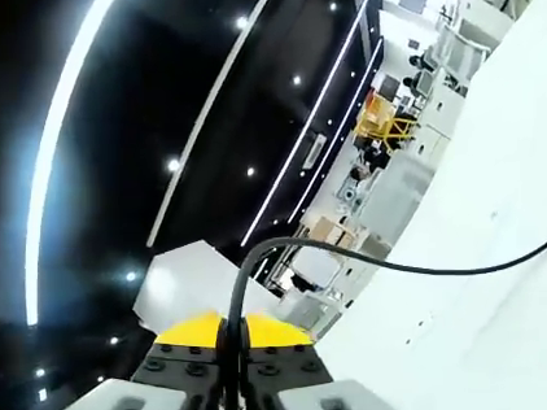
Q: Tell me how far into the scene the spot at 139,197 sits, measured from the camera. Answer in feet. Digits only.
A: 9.4
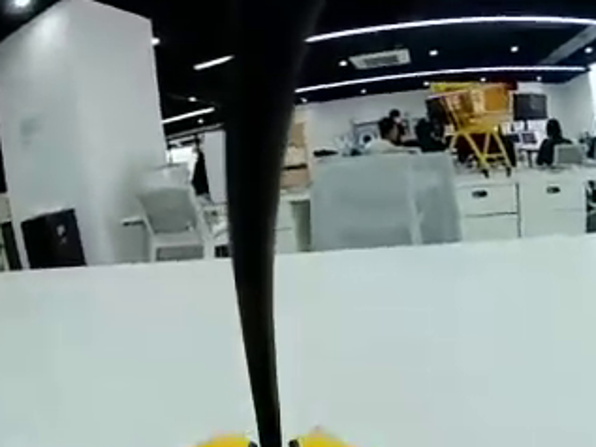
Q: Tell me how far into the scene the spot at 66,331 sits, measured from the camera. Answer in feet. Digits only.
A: 1.5
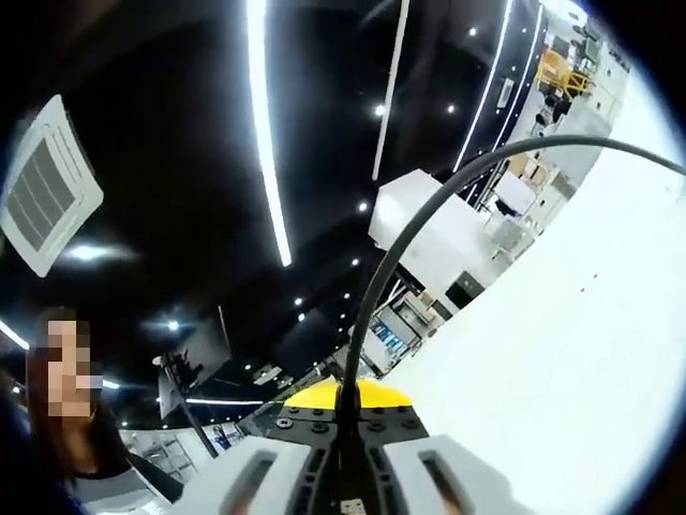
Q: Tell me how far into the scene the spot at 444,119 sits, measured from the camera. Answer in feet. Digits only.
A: 10.7
